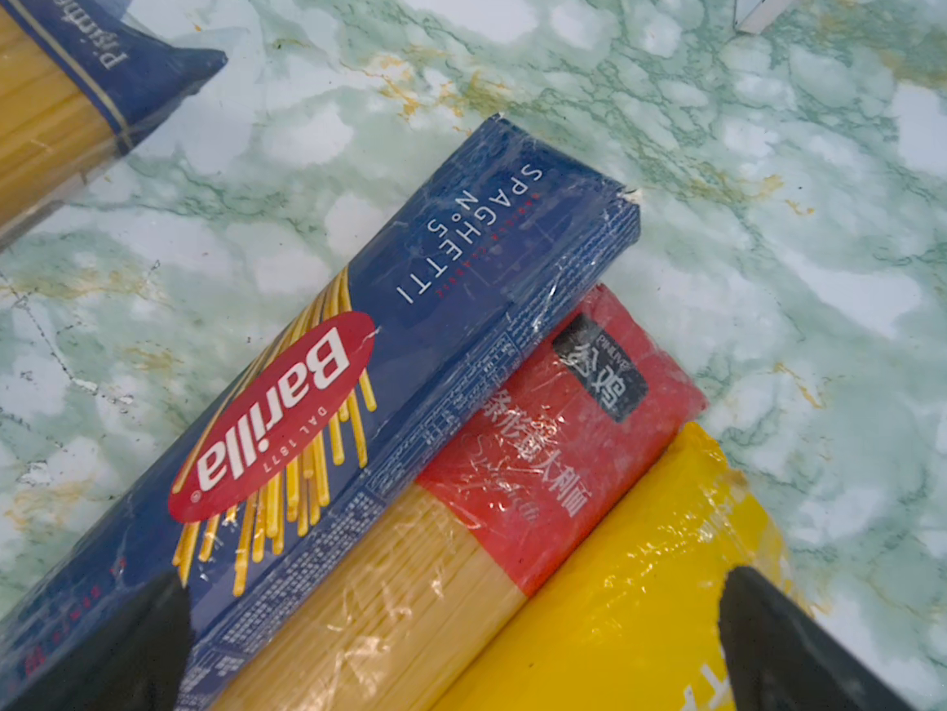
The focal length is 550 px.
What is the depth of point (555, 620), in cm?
19.5
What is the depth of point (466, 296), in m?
0.187
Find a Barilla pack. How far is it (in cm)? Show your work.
Position in the image: (305, 403)
Edges: (225, 390), (366, 528)
Size in the image = √((366 − 225)² + (528 − 390)²) = 197 px
True size ≈ 6.6 cm
Depth = focal length × true size ÷ size in the image = 550 × 6.6 ÷ 197 = 18.4 cm
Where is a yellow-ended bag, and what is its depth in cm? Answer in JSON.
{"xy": [601, 615], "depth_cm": 19.3}
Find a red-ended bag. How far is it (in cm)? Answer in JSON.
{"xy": [475, 573], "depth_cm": 19.2}
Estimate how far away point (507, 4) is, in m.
0.263
